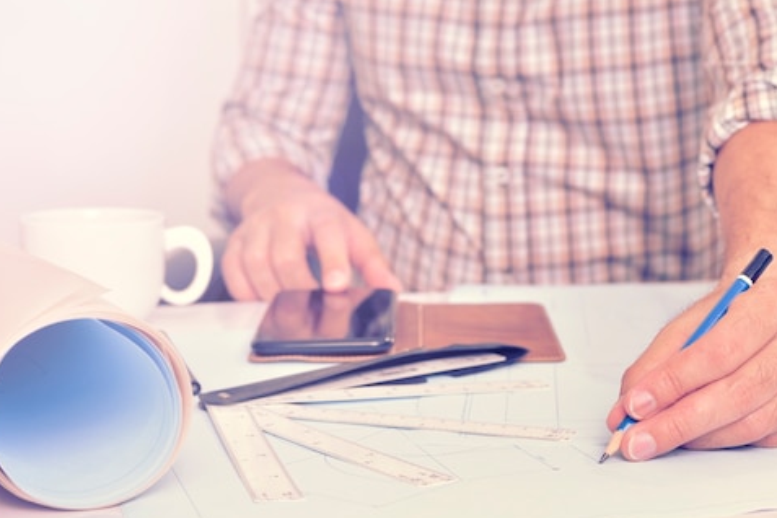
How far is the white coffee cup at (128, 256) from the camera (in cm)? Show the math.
Edge pixels: (22, 216), (205, 291)
Real size: about 15.3 cm
Apparent size = sqrt((205 - 22)^2 + (291 - 216)^2) = 198 px
Focal length: about 1120 px
Depth = focal length * real size / apparent size = 1120 * 15.3 / 198 = 86.5 cm
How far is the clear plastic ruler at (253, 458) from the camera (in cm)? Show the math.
Edge pixels: (221, 407), (279, 500)
Real size: about 5.7 cm
Apparent size = sqrt((279 - 221)^2 + (500 - 407)^2) = 110 px
Depth = focal length * real size / apparent size = 1120 * 5.7 / 110 = 58.0 cm
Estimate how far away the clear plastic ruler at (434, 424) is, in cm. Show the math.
Edge pixels: (267, 410), (568, 437)
Real size: about 17.1 cm
Apparent size = sqrt((568 - 267)^2 + (437 - 410)^2) = 302 px
Depth = focal length * real size / apparent size = 1120 * 17.1 / 302 = 63.4 cm
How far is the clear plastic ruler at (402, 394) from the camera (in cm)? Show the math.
Edge pixels: (266, 398), (548, 383)
Real size: about 17.5 cm
Apparent size = sqrt((548 - 266)^2 + (398 - 383)^2) = 282 px
Depth = focal length * real size / apparent size = 1120 * 17.5 / 282 = 69.5 cm
